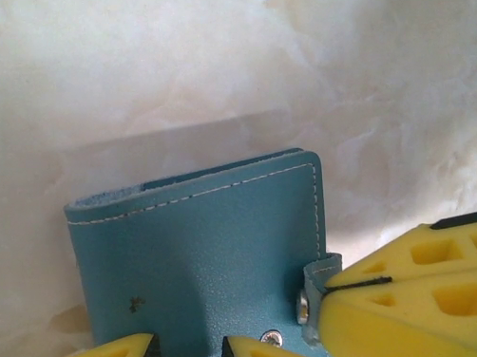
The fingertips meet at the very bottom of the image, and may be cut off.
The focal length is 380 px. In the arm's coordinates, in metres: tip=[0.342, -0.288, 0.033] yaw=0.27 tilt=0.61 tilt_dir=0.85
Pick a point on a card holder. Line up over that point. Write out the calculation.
Card holder: at (202, 252)
Where the gripper would land: (186, 350)
Gap right in the picture ≈ 0.004 m
Gap up in the picture ≈ 0.026 m
Picture right, in the arm's axes = (cos(yaw), sin(yaw)) = (cos(0.27), sin(0.27)) = (0.964, 0.267)
Picture up, in the arm's axes = (-sin(yaw), cos(yaw)) = (-0.267, 0.964)
Move = gap right × picture right + gap up × picture up = 0.004 × (0.964, 0.267) + 0.026 × (-0.267, 0.964) = (-0.003, 0.026) m
Target = tip + move = (0.342, -0.288) + (-0.003, 0.026) = (0.339, -0.262) m
Length of the move = √((-0.003)² + 0.026²) = 0.026 m
Already lined up (within 0.02 m)? 0.026 ≥ 0.02, so no
